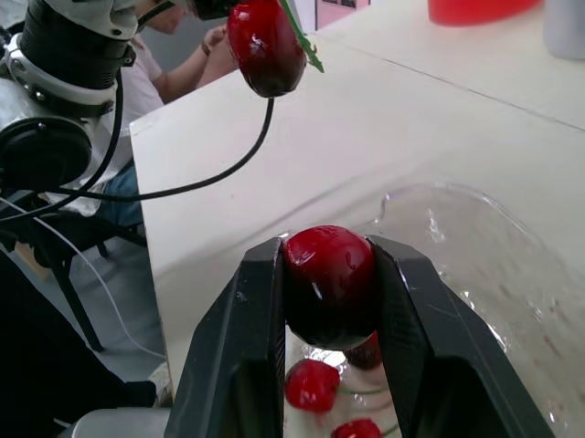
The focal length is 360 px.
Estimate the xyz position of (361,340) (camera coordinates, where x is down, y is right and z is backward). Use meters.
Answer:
(0.029, 0.017, -0.087)

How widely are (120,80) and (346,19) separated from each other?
0.565 m

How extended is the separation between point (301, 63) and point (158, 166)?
1.392 ft

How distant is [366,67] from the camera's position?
1.688 feet

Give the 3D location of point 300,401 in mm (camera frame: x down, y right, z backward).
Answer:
(100, 4, -195)

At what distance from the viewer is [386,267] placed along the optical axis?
0.080 m

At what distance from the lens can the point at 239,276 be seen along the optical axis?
73mm

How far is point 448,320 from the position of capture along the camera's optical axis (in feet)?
0.203

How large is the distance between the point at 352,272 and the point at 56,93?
237 mm

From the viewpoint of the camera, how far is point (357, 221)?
1.005 ft

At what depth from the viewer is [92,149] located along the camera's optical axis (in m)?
0.268

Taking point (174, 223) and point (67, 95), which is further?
point (174, 223)

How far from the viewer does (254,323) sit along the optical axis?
0.062 metres

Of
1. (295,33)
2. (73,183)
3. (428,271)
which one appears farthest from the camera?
(73,183)

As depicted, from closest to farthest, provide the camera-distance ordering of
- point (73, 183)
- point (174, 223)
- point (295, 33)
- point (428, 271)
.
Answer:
point (428, 271) < point (295, 33) < point (73, 183) < point (174, 223)

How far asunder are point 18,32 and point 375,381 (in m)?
0.304

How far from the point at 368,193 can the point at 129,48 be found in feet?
0.720

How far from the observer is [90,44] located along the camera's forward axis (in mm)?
218

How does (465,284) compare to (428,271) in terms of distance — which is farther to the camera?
(465,284)

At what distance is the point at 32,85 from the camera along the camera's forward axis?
0.221m

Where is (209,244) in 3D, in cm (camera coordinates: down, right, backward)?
(2.4, -8.0, -34.5)

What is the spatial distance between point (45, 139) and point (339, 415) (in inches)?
9.76

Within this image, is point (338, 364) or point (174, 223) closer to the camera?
point (338, 364)
